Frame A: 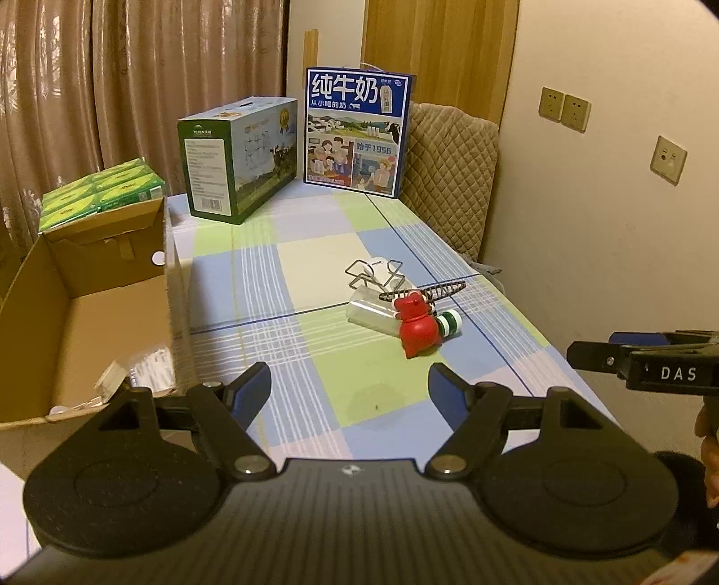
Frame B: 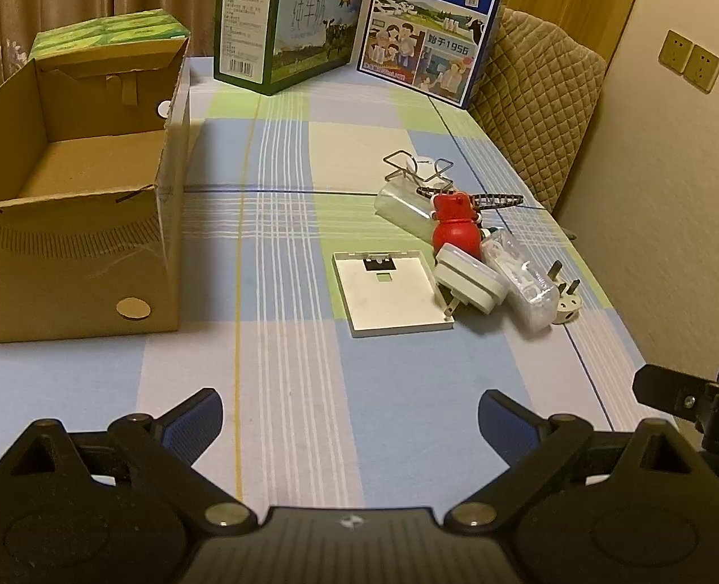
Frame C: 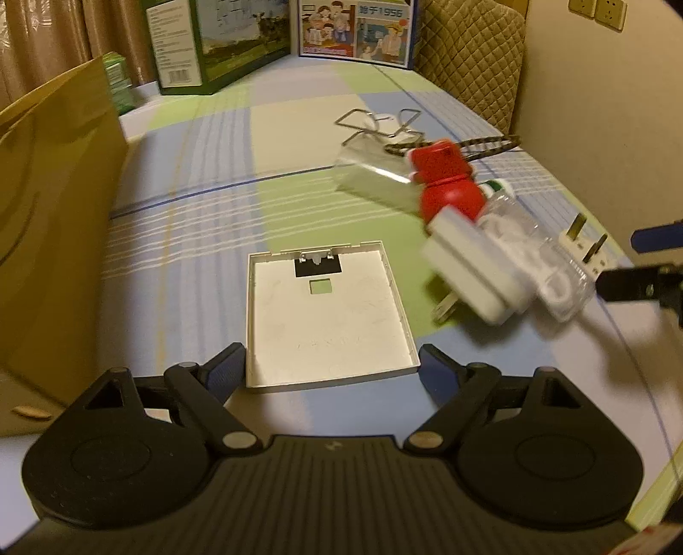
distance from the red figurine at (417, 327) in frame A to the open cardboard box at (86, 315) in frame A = 47 cm
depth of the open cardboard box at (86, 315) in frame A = 38 cm
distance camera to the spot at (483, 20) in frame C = 51 cm
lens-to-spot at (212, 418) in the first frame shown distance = 8 cm
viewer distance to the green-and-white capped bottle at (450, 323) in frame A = 40 cm
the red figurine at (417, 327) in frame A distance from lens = 37 cm
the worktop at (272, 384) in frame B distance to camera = 28 cm
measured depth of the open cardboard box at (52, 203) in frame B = 18 cm
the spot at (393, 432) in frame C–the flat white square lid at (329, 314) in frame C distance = 7 cm
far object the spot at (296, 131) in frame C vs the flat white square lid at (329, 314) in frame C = the spot at (296, 131) in frame C
